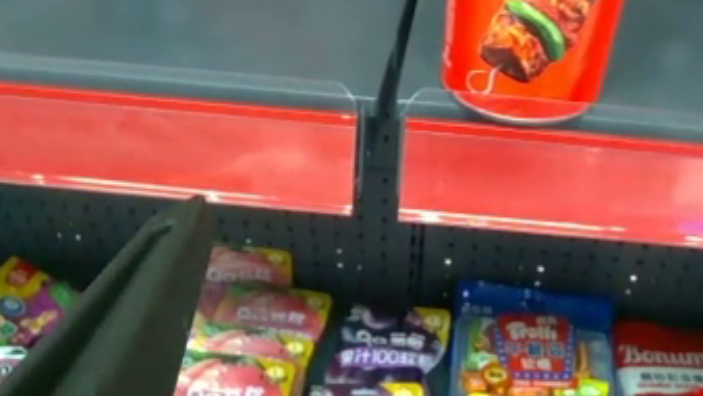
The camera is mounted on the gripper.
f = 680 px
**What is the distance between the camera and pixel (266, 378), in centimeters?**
59.2

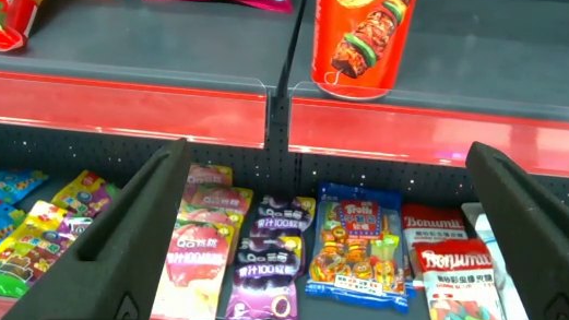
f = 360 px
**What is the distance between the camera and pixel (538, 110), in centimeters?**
24.4

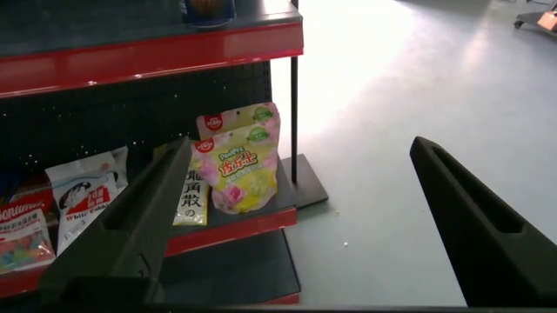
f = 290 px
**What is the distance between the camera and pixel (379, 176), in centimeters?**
145.6

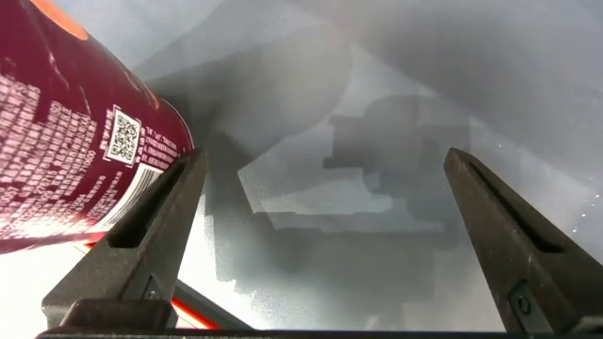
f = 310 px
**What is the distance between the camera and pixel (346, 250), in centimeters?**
14.6

